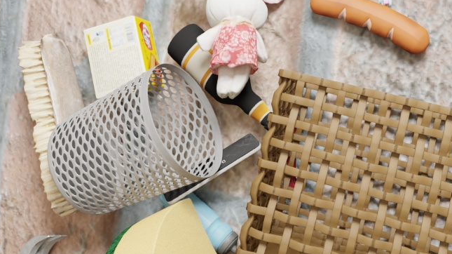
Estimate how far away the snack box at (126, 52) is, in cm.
93.1
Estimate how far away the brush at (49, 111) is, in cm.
94.1
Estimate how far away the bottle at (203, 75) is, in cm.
88.5
